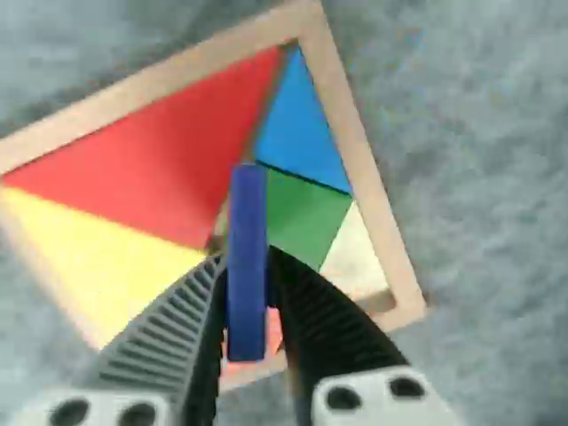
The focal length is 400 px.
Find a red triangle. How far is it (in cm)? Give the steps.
Location: (153, 172)
Endpoints: (139, 111), (204, 245)
Size in the image = √((204 − 139)² + (245 − 111)²) = 149 px
Physical size ≈ 5.0 cm
Depth = focal length × physical size ÷ size in the image = 400 × 5.0 ÷ 149 = 13.4 cm
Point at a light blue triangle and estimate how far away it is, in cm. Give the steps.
Location: (295, 144)
Endpoints: (256, 146), (326, 120)
Size in the image = √((326 − 256)² + (146 − 120)²) = 75 px
Physical size ≈ 2.4 cm
Depth = focal length × physical size ÷ size in the image = 400 × 2.4 ÷ 75 = 12.8 cm
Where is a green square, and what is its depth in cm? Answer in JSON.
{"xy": [306, 212], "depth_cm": 14.1}
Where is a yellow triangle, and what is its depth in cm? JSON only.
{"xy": [113, 268], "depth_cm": 15.1}
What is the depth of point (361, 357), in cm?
8.7
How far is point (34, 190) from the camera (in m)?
0.138
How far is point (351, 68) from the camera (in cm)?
12.3
